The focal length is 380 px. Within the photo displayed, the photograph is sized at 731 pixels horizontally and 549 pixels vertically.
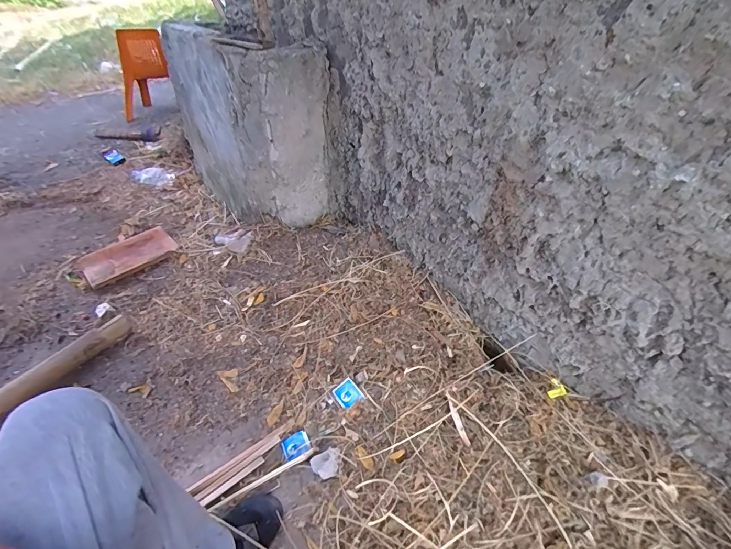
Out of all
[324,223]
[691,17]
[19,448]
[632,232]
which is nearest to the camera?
[19,448]

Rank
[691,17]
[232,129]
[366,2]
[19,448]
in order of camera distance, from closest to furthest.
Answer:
[19,448] < [691,17] < [366,2] < [232,129]

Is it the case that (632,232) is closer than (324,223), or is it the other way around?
(632,232)

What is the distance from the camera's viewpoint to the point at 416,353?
3.289 ft

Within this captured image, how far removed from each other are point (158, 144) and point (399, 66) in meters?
1.432

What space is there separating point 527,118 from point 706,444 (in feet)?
2.379

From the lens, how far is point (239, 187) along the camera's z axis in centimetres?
137.1

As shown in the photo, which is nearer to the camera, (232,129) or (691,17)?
(691,17)

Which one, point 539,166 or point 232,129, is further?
point 232,129

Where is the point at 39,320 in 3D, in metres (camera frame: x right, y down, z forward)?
(-0.960, 0.135, 1.124)

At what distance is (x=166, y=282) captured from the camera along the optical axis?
1257 mm

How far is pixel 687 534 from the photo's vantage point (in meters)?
0.695

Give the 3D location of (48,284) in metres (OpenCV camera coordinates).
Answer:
(-1.037, 0.032, 1.252)

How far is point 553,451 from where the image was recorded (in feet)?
2.715

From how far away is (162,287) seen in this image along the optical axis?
1246 millimetres

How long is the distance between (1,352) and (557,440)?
1.450 metres

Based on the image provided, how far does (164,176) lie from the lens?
170.5 centimetres

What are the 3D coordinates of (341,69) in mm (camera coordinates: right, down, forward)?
(-67, -581, 1083)

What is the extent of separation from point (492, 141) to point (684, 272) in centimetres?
43.3

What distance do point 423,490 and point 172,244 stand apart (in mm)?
1158

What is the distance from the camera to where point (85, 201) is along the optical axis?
1619mm

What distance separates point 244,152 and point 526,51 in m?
0.880

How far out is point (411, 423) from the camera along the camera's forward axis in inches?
34.34
